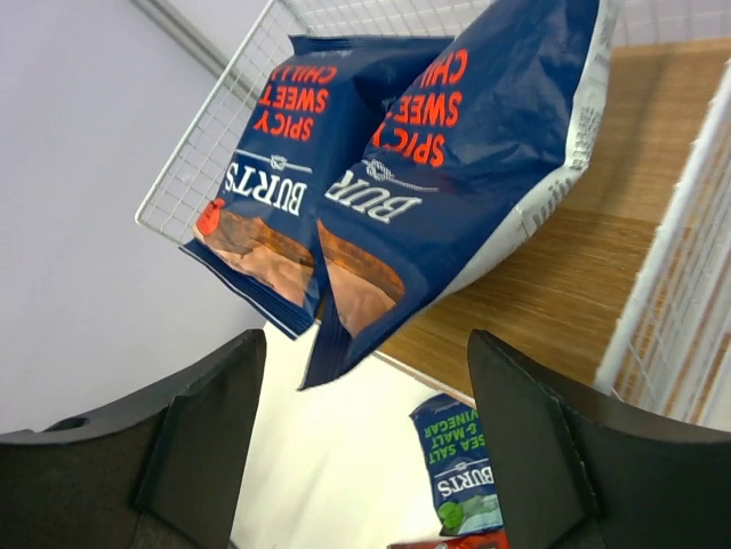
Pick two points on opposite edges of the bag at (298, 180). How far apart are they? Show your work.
True span ~ 17.7 cm
Endpoints: (242, 296), (369, 36)
Span in the image = sqrt((369 - 242)**2 + (296 - 36)**2) = 289 px
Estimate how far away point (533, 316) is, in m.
0.190
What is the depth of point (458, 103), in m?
0.172
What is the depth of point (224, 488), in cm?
10.8
